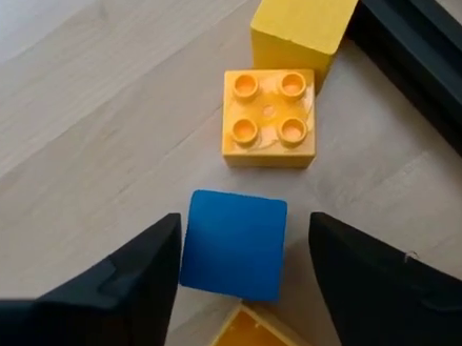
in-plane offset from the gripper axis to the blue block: Left by 0.007 m, down by 0.003 m
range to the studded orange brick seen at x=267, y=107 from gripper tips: 0.043 m
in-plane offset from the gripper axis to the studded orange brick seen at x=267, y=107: Right by 0.006 m, up by 0.034 m
